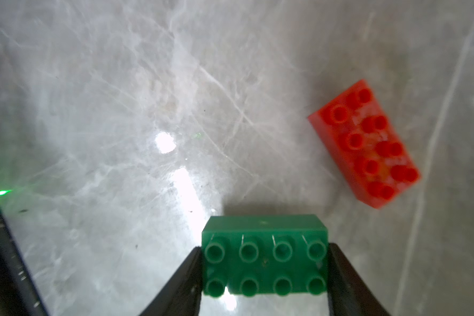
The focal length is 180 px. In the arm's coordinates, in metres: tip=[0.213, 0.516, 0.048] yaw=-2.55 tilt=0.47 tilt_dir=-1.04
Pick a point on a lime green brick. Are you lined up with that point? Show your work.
Lime green brick: at (264, 254)
Where the gripper would land: (256, 257)
Offset right in the image ≈ 0.004 m
Offset up in the image ≈ 0.007 m
Image right, in the arm's axes = (cos(yaw), sin(yaw)) = (cos(-2.55), sin(-2.55)) = (-0.830, -0.558)
Image up, in the arm's axes = (-sin(yaw), cos(yaw)) = (0.558, -0.830)
Move = offset right × image right + offset up × image up = 0.004 × (-0.830, -0.558) + 0.007 × (0.558, -0.830) = (0.001, -0.008) m
Target = tip + move = (0.213, 0.516) + (0.001, -0.008) = (0.214, 0.508) m
Distance to move = √(0.001² + (-0.008)²) = 0.008 m
Lined up (within 0.02 m)? 0.008 < 0.02, so yes
